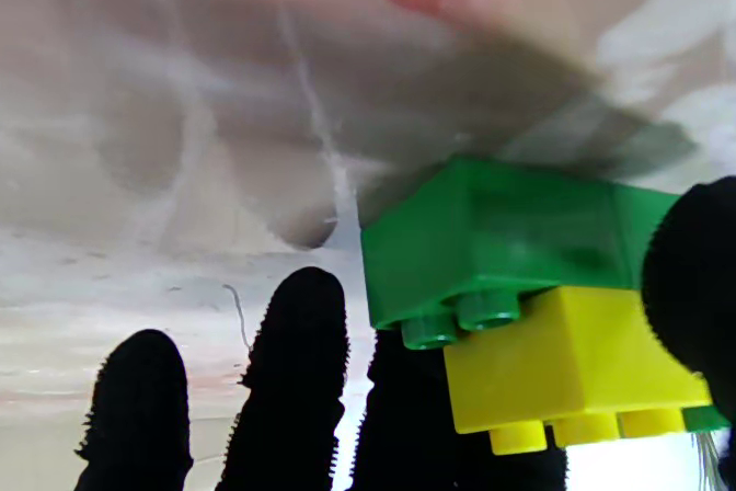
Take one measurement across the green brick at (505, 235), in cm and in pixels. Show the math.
Actual size ~ 5.2 cm
Endpoints: (366, 277), (654, 191)
Apparent size = sqrt((654 - 366)**2 + (277 - 191)**2) = 301 px
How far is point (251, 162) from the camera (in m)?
0.087
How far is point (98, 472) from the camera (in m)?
0.113
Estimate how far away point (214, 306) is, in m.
0.166
